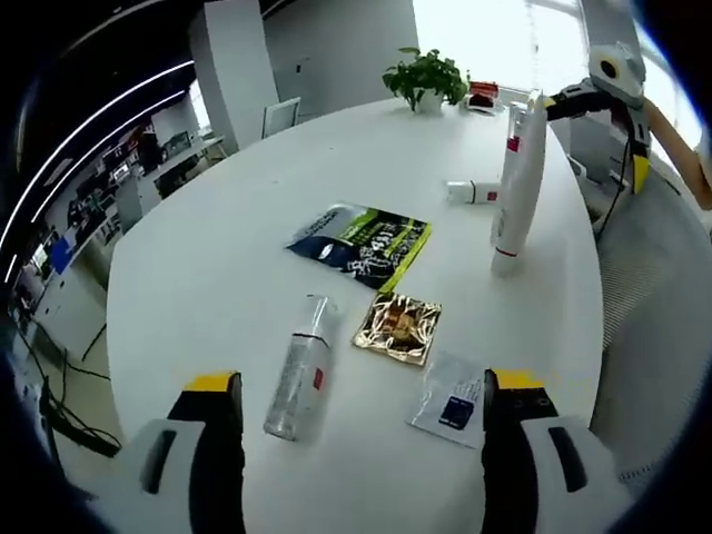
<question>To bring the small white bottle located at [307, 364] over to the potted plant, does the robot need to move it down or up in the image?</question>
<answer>up</answer>
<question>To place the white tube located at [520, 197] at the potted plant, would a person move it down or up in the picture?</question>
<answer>up</answer>
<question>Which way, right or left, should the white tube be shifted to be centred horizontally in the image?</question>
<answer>left</answer>
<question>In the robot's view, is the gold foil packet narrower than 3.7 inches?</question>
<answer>yes</answer>
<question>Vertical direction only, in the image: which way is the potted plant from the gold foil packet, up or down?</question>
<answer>up</answer>
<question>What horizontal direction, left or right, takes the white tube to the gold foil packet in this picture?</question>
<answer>left</answer>
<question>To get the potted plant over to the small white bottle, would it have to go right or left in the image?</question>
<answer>left</answer>
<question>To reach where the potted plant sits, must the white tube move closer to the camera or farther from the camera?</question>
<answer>farther</answer>
